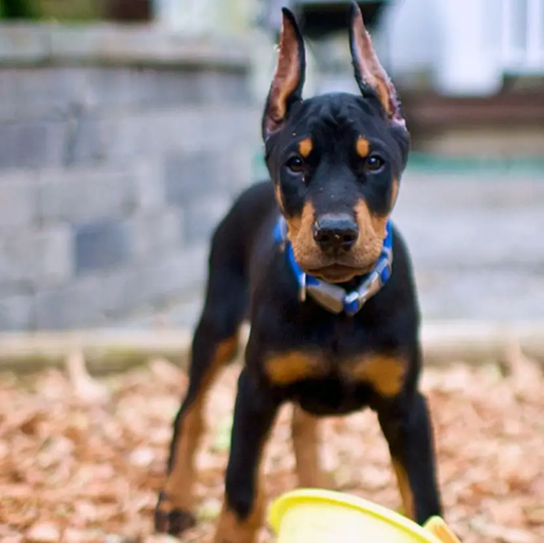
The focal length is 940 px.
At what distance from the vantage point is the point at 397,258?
2680 mm

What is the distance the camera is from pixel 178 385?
472 cm

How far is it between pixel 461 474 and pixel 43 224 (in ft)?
9.85

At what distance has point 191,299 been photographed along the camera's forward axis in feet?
22.4

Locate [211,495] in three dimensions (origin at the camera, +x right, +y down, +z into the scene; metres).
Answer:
(-0.22, 0.84, 3.50)

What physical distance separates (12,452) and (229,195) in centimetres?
386

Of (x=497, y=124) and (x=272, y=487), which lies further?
(x=497, y=124)

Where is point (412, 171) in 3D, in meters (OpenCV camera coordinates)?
(2.06, -1.47, 13.79)

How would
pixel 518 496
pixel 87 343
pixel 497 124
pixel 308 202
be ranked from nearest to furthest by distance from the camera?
pixel 308 202 → pixel 518 496 → pixel 87 343 → pixel 497 124

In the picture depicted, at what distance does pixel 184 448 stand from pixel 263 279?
33.0 inches

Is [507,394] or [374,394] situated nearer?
[374,394]

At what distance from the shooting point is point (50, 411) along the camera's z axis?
4.23 meters

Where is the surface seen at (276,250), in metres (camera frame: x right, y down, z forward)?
(0.01, -0.06, 2.75)

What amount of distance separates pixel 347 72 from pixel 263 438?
14492mm

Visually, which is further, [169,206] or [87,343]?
[169,206]

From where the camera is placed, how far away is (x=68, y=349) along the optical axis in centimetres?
489

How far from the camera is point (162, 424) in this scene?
4238mm

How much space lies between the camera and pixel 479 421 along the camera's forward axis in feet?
13.6

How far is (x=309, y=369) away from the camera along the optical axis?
2.53 metres

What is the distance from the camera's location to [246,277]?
321 centimetres

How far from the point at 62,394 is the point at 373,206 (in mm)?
2571

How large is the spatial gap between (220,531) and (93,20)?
4.93 m

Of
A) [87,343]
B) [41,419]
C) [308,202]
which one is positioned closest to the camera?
[308,202]
